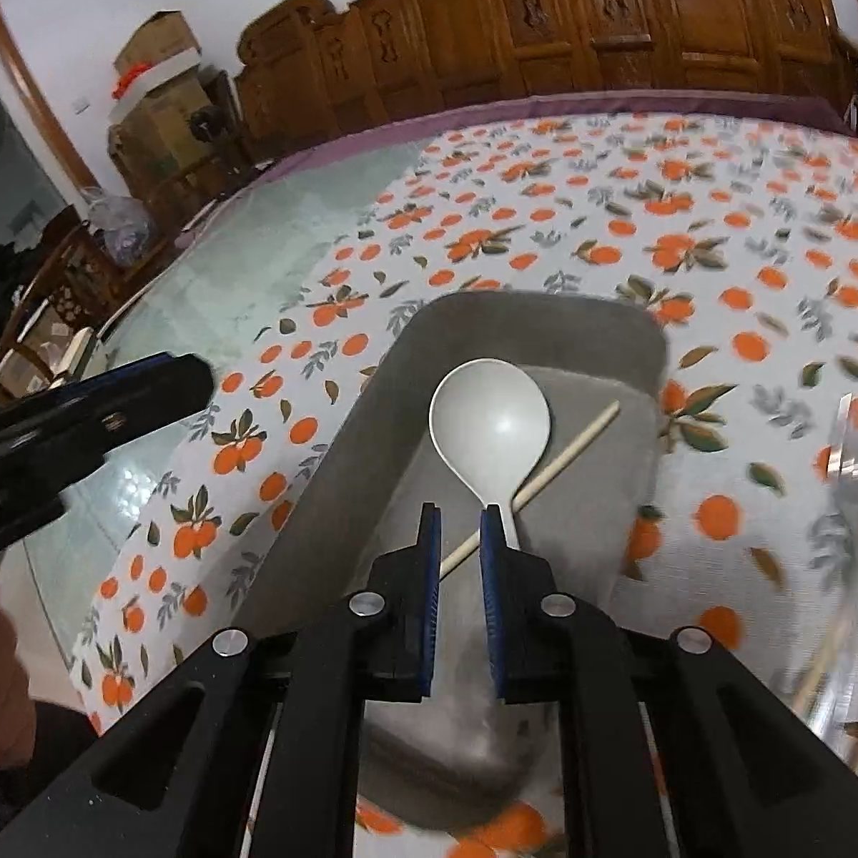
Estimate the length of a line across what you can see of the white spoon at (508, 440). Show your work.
Actual size ≈ 5.3 cm
Edges: (460, 478), (548, 410)
Size in pixels = √((548 − 460)² + (478 − 410)²) = 111 px
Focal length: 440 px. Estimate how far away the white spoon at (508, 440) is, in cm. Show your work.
Distance from the camera = focal length × actual size / size in pixels = 440 × 5.3 / 111 = 21.0 cm
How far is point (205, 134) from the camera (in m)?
1.242
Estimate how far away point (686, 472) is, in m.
0.177
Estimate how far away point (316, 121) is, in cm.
132.7
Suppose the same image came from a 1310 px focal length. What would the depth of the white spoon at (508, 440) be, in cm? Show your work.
Distance from the camera = focal length × actual size / size in pixels = 1310 × 5.3 / 111 = 62.5 cm
